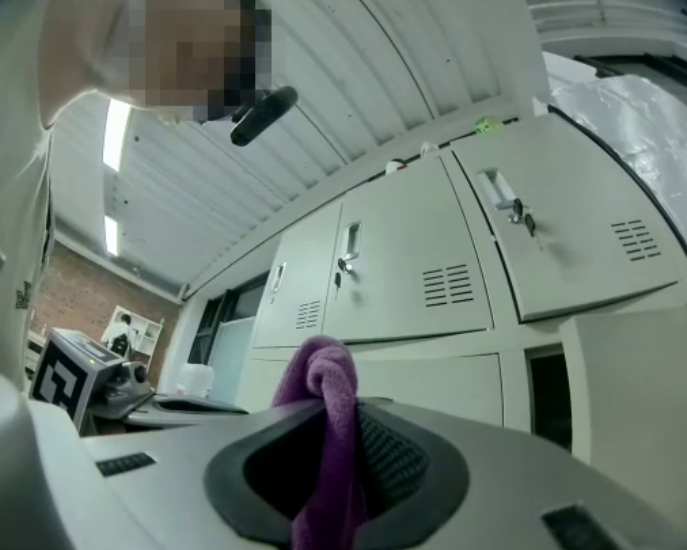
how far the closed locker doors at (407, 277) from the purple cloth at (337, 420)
Roughly 10.5 inches
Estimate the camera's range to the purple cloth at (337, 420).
Roughly 3.3 inches
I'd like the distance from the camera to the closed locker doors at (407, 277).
Roughly 12.6 inches
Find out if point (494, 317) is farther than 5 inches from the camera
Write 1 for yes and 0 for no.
1
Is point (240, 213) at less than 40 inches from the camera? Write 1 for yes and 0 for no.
0
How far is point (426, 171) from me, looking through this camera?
Roughly 17.0 inches
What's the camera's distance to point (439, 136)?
Roughly 44.0 inches
